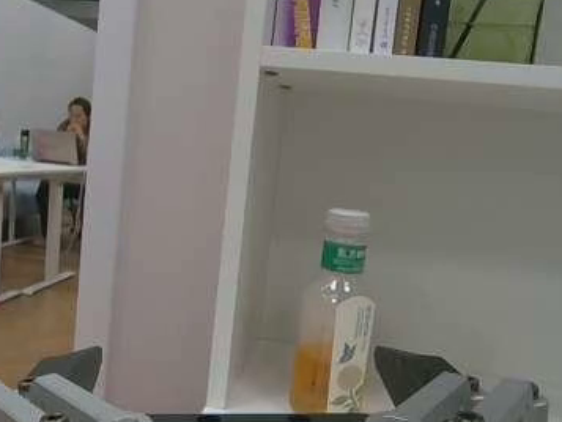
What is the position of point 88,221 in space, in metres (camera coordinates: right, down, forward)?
(-0.269, 0.014, 0.842)

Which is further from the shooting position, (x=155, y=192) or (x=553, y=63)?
(x=155, y=192)

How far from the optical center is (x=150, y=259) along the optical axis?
85.2cm

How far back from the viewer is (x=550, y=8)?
757 millimetres

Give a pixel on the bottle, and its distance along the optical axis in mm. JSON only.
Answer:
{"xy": [334, 312], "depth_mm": 576}

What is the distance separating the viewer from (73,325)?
9.764ft

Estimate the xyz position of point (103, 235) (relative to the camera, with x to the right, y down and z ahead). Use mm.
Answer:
(-249, 34, 842)

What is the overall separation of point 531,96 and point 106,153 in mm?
522

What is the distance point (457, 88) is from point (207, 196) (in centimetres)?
36.7

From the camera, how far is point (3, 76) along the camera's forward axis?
541.7 cm

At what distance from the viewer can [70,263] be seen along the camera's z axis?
13.773 feet

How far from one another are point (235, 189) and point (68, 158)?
3.91 metres

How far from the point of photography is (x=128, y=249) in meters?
0.85

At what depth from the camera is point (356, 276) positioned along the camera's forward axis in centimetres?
59.2

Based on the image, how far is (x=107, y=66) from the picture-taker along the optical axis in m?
0.82

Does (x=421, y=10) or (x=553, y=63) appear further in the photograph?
(x=553, y=63)

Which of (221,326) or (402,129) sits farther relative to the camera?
(402,129)

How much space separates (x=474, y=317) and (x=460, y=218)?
0.13 meters
